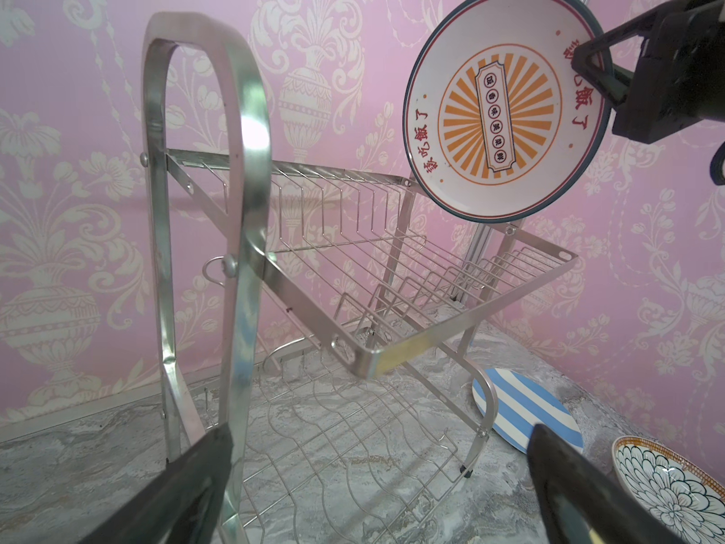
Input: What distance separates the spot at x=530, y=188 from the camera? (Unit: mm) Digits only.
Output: 299
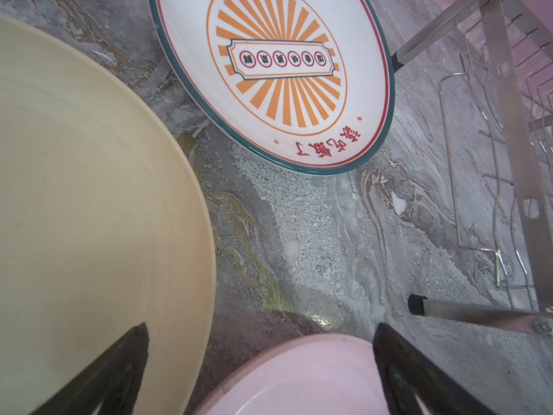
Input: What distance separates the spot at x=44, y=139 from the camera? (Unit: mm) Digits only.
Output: 98
